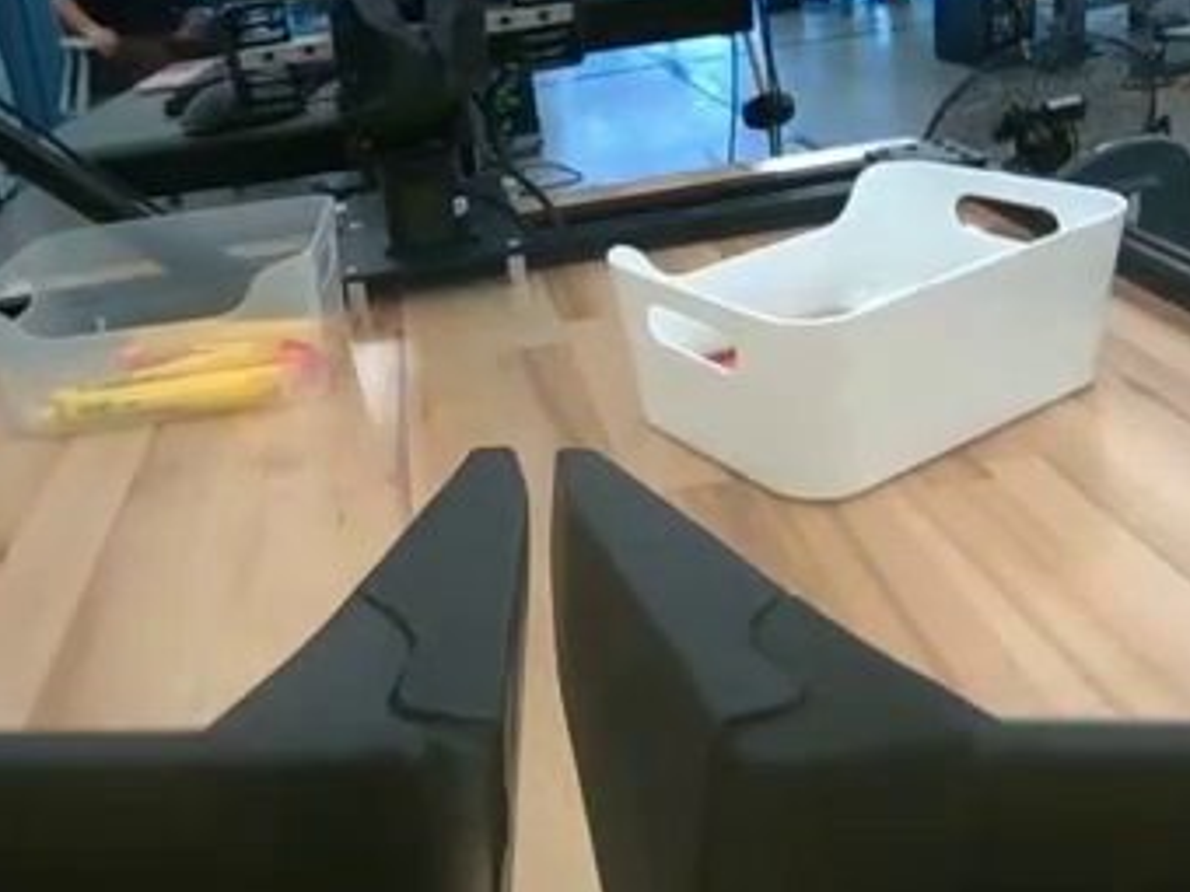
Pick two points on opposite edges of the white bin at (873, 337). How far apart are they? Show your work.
True size ≈ 20.9 cm
Edges: (641, 401), (1118, 249)
Apparent size = √((1118 - 641)² + (401 - 249)²) = 501 px
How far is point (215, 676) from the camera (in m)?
0.402
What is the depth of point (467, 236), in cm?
76.5
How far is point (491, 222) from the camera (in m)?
0.775
